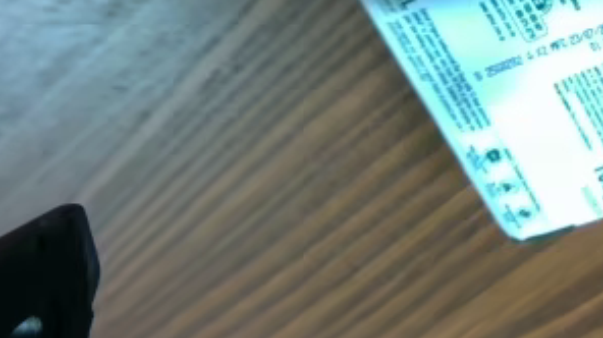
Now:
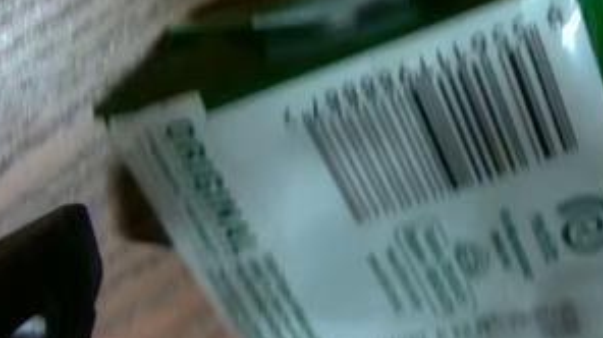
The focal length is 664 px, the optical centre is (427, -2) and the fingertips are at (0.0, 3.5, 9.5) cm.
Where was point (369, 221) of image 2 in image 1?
out of view
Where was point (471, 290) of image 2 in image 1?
[544, 21]
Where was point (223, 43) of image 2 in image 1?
out of view
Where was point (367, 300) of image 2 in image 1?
[483, 33]
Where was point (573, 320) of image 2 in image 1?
out of view
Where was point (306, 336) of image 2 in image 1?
[449, 62]
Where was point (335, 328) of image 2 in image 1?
[466, 56]
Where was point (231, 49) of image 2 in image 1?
out of view
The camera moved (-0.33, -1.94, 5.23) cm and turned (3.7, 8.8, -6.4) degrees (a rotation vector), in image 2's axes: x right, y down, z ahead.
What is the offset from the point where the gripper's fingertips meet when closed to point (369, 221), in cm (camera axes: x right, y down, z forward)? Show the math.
Match in image 1: out of view, so can't triangulate
Depth ≈ 7.1 cm
Right of the camera = (x − centre x) × depth ÷ focal length = (369 − 427) × 7.1 ÷ 664 = -0.6 cm
Down from the camera = (y − centre y) × depth ÷ focal length = (221 − (-2)) × 7.1 ÷ 664 = 2.4 cm
Offset = (right, down, depth) − fingertips = (-0.6, 2.4, 7.1) − (0.0, 3.5, 9.5) = (-0.6, -1.1, -2.4) cm
Between the fingers? no
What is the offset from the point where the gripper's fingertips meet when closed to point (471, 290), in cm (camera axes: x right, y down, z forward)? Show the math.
Match in image 1: (544, 21)
Lens distortion: small
Without the rotation = (544, 21) rotated by (-3.7, -8.8, 6.4) degrees = (436, 71)
Parallax in y = 71 − 290 = -219 px
Pixels from centre = 71 − (-2) = 73 px
Depth = (focal length × move down − pixels from centre × move ahead) ÷ parallax = (664 × (-1.94) − 73 × 5.23) ÷ (-219) = (-1288.16 − 381.79) ÷ (-219) = -1669.95 ÷ (-219) = 7.6 cm
Right of the camera = (x − centre x) × depth ÷ focal length = (471 − 427) × 7.6 ÷ 664 = 0.5 cm
Down from the camera = (y − centre y) × depth ÷ focal length = (290 − (-2)) × 7.6 ÷ 664 = 3.3 cm
Offset = (right, down, depth) − fingertips = (0.5, 3.3, 7.6) − (0.0, 3.5, 9.5) = (0.5, -0.2, -1.9) cm
Between the fingers? yes
